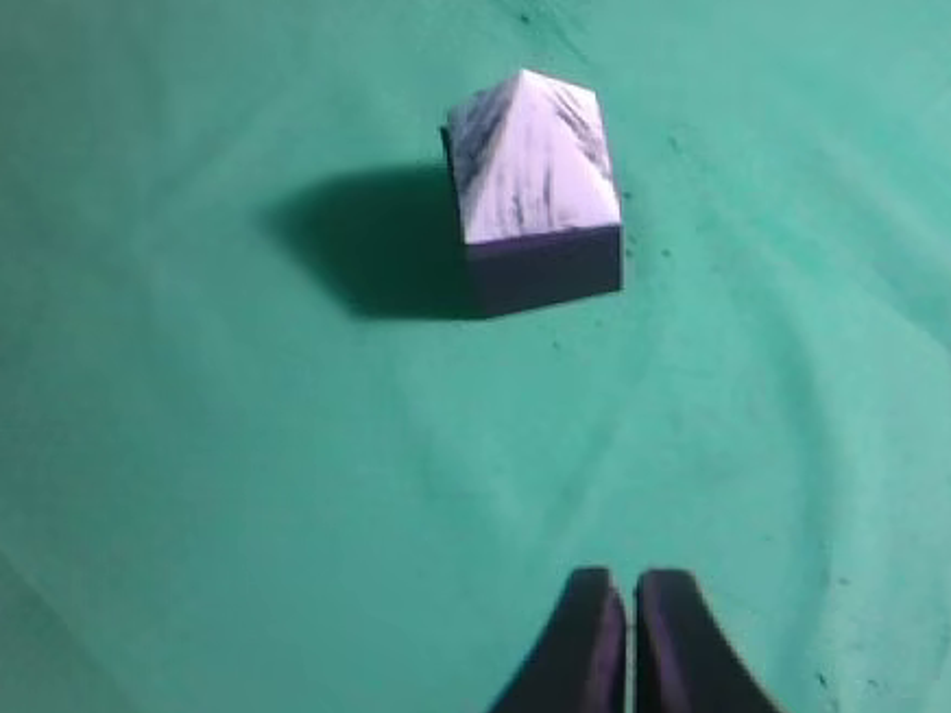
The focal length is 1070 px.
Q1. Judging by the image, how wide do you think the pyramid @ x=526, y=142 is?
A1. My estimate is 6.0 cm.

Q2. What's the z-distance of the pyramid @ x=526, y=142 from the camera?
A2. Looks like 40.6 cm.

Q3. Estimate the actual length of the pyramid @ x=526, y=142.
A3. Around 9.3 cm, longest side.

